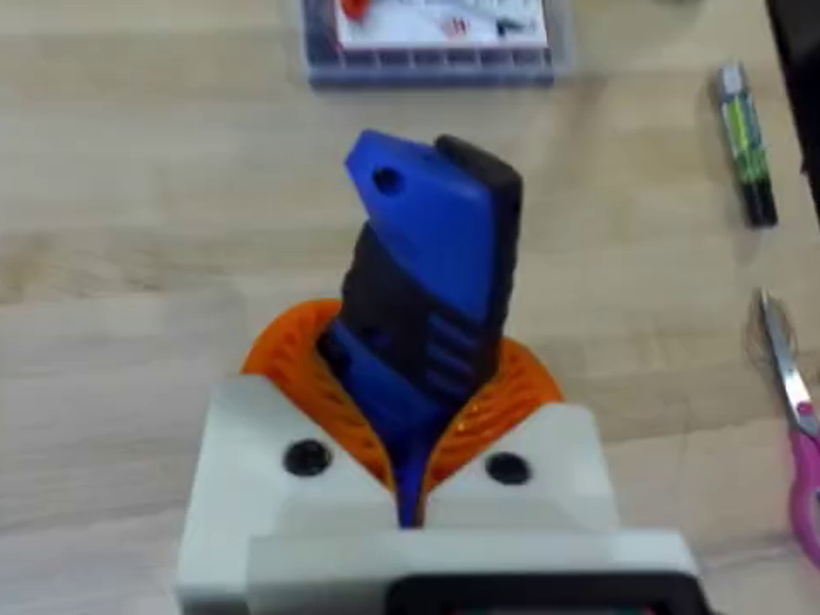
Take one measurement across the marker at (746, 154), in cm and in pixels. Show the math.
Actual span ≈ 13.4 cm
Endpoints: (724, 65), (764, 225)
Apparent span = √((764 − 724)² + (225 − 65)²) = 165 px
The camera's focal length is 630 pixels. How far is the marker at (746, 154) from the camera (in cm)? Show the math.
Distance = focal length × actual span ÷ apparent span = 630 × 13.4 ÷ 165 = 51.2 cm
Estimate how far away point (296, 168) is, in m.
0.432
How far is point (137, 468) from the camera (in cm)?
38.2
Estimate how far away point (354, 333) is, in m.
0.153
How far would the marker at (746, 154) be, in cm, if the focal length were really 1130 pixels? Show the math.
Distance = focal length × actual span ÷ apparent span = 1130 × 13.4 ÷ 165 = 91.8 cm
